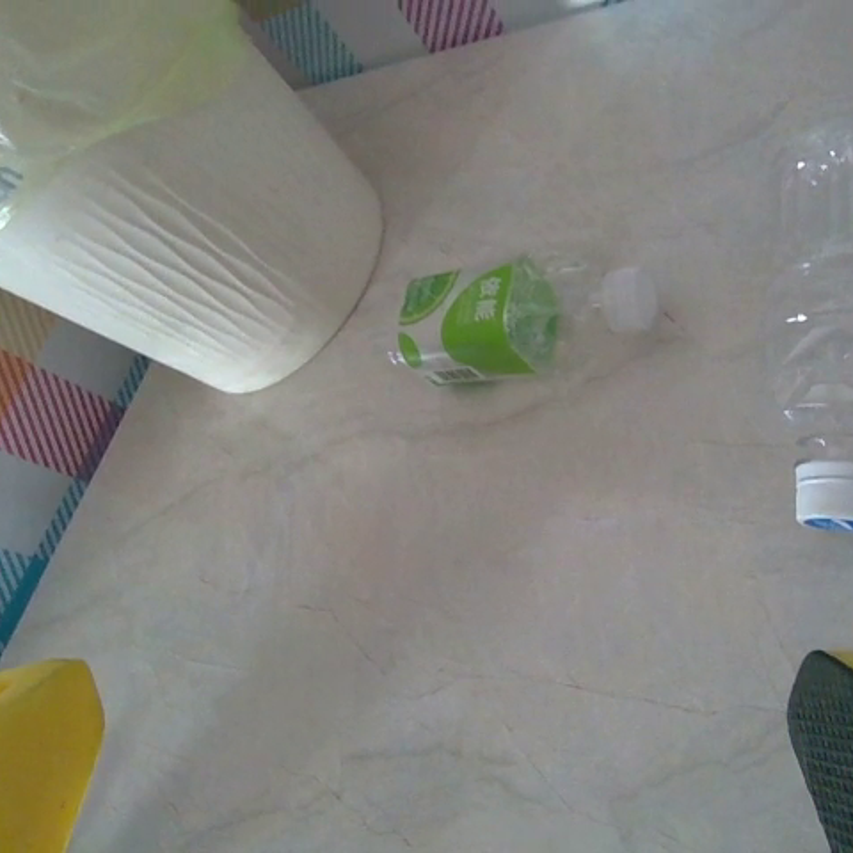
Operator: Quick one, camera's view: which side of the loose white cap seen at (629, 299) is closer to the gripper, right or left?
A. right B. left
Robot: B.
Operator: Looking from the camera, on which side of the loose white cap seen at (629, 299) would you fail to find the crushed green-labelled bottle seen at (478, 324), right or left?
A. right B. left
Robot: A.
